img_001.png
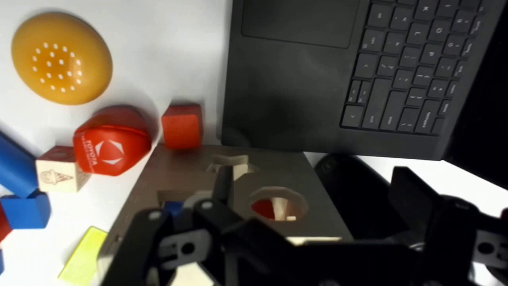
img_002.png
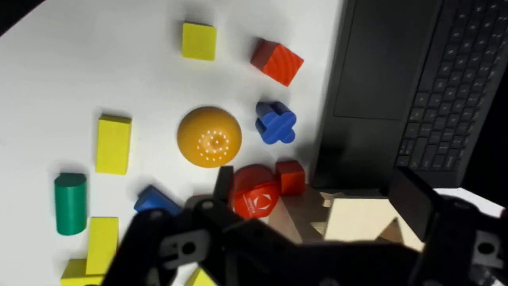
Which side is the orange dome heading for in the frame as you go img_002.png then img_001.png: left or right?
Left
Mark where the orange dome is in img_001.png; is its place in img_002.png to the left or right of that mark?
Right
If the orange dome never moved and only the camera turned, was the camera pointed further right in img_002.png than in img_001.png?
No
